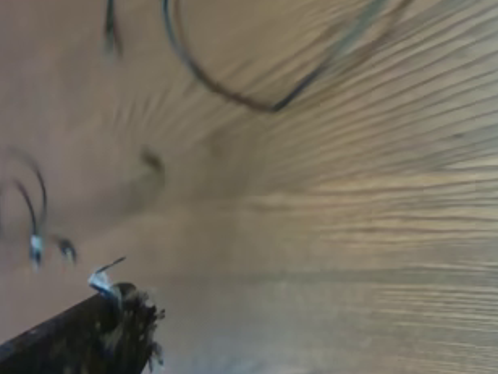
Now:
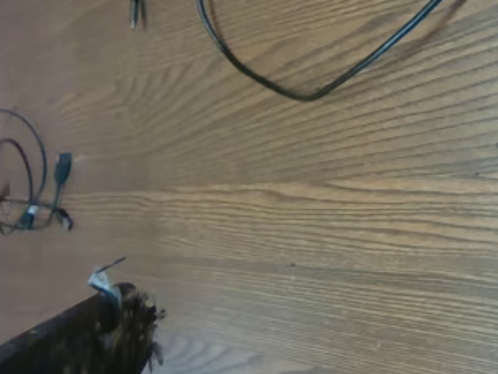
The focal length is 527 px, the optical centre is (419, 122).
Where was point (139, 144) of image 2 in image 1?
[130, 171]
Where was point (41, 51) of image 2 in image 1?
[30, 90]
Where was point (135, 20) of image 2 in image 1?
[109, 52]
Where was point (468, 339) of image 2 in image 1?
[450, 326]
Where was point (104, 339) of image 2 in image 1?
on the gripper
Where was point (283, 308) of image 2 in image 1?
[278, 315]
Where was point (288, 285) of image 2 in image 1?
[280, 292]
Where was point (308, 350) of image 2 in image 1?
[305, 353]
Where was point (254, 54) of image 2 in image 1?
[226, 72]
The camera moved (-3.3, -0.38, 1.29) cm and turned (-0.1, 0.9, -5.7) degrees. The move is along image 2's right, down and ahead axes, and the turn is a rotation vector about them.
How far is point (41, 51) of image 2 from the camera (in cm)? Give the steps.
Match in image 1: (30, 90)
Lens distortion: too large to triangulate
Estimated depth ~ 66.0 cm
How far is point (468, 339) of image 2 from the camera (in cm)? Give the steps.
Match in image 1: (450, 326)
Lens distortion: small
Corrected for the turn = (450, 326) rotated by (0.1, -0.9, 5.7) degrees = (421, 326)
Parallax in x = 421 - 468 = -47 px
Pixels from centre = 421 - 419 = 2 px
Depth = (focal length * move right - pixels from centre * move ahead) / parallax = (527 * (-3.3) - 2 * 1.29) / (-47) = (-1739.1 - 2.58) / (-47) = -1741.68 / (-47) = 37.1 cm
